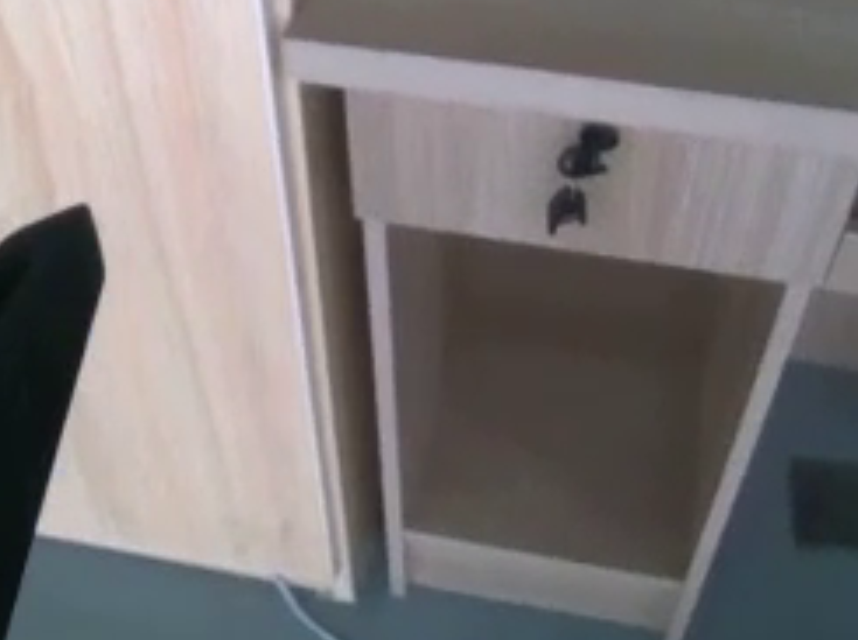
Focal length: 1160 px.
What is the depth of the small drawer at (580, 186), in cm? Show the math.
True size ~ 26.5 cm
Opposite edges: (351, 154), (840, 223)
Size in the image = sqrt((840 - 351)**2 + (223 - 154)**2) = 494 px
Depth = focal length * true size / size in the image = 1160 * 26.5 / 494 = 62.2 cm
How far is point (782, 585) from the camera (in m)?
1.045
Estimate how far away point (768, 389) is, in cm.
73.7
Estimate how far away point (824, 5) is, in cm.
59.7
